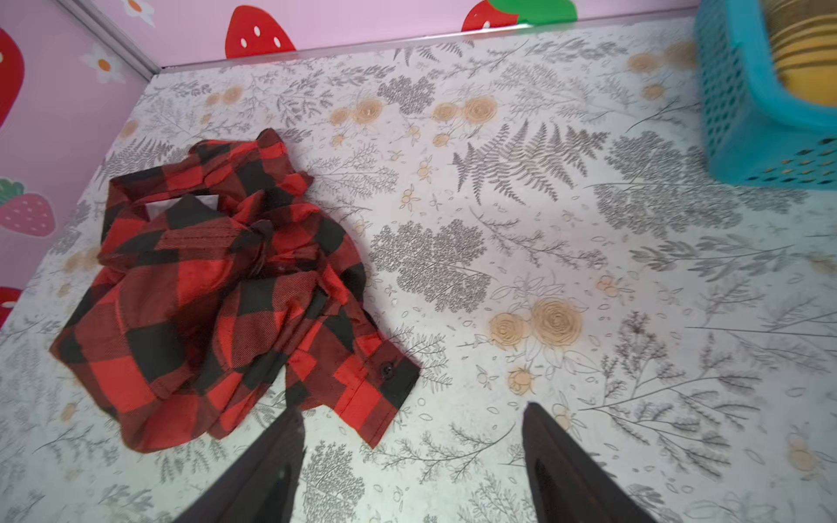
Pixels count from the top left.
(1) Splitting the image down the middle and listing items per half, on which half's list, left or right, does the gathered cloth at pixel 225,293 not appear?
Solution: right
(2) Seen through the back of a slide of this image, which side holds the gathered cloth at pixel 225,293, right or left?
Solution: right
